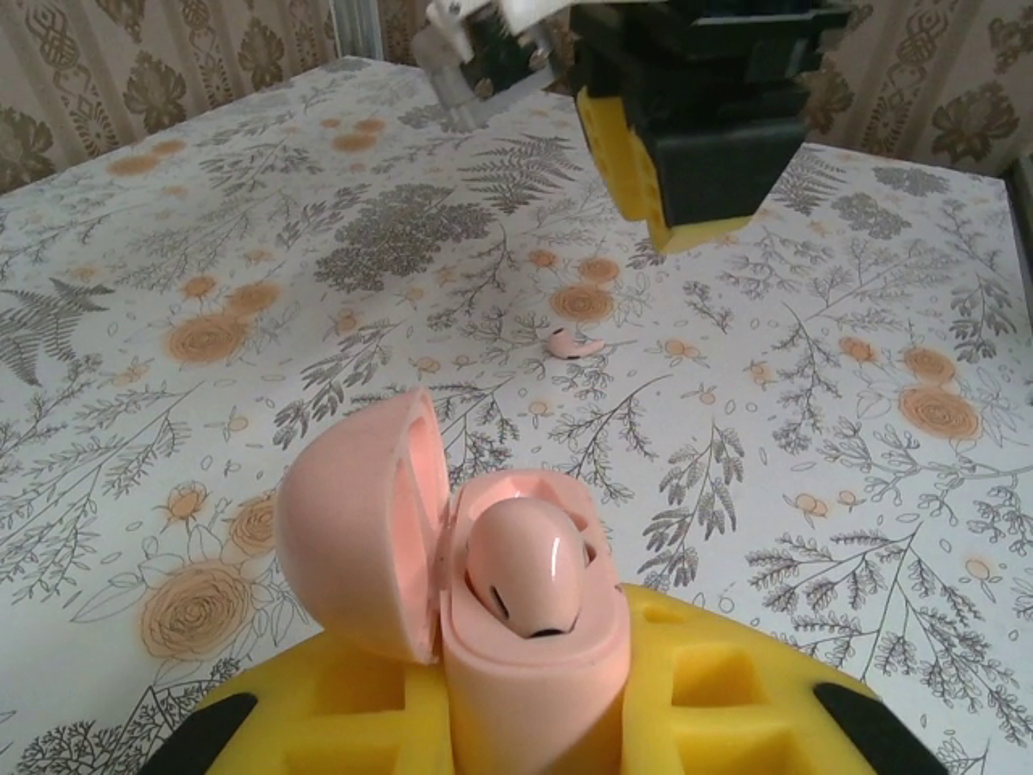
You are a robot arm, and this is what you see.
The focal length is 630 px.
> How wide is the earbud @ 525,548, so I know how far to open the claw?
It's about 0.012 m across.
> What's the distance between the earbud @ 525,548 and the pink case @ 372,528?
About 0.016 m, straight-line.
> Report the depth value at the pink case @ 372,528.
It's about 0.057 m away.
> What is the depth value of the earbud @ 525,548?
Approximately 0.063 m.
